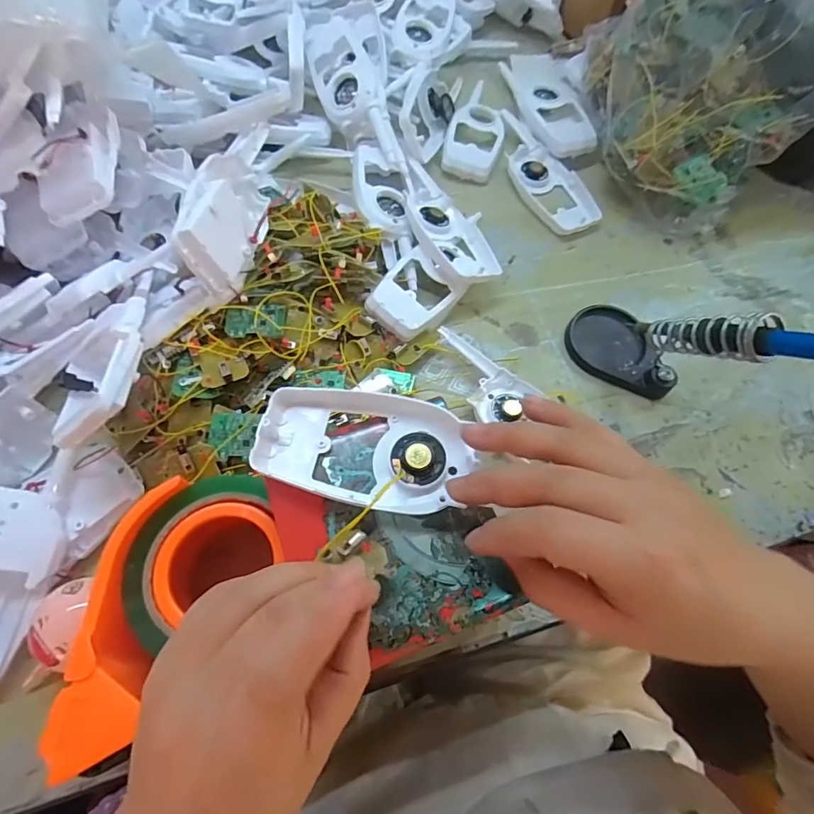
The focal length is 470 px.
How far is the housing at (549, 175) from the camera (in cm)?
47.7
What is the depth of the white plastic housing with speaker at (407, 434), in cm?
24.6
